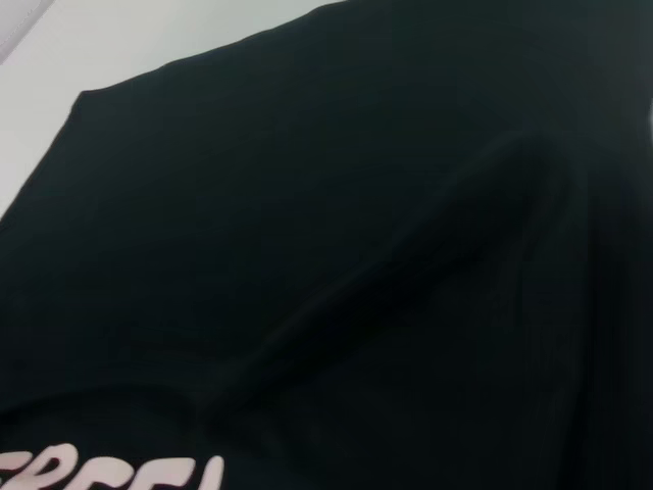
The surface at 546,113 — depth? 317 mm.
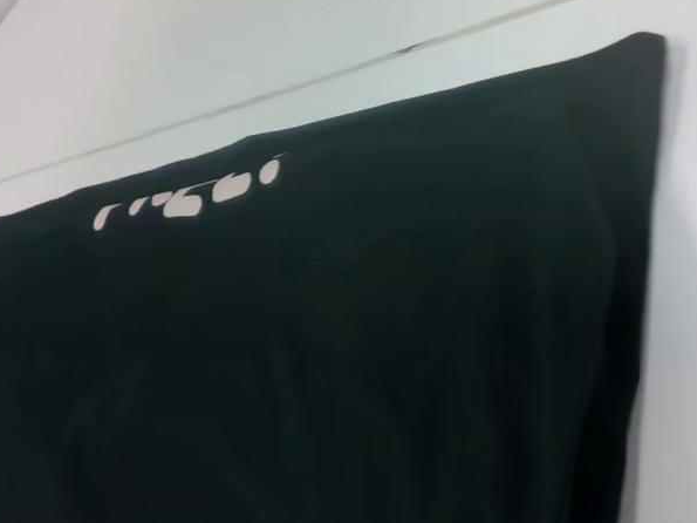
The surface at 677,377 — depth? 219 mm.
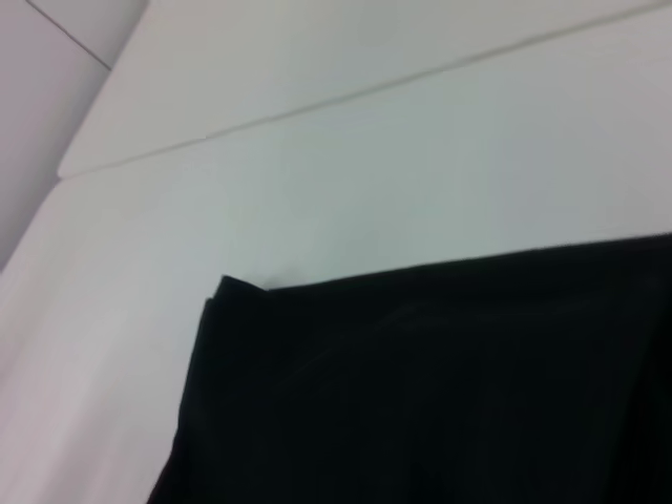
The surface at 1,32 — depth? 726 mm.
